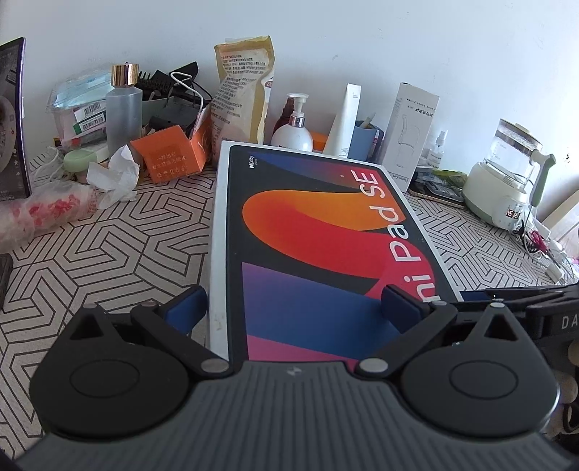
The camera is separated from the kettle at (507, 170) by 45 centimetres.
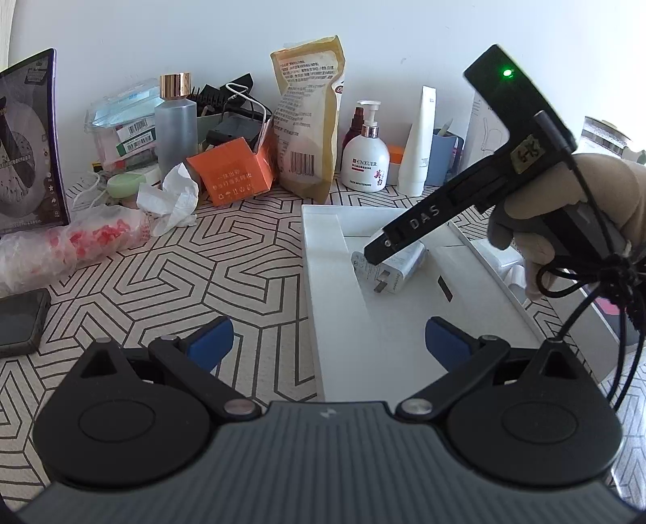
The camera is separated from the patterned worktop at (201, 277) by 27 centimetres.
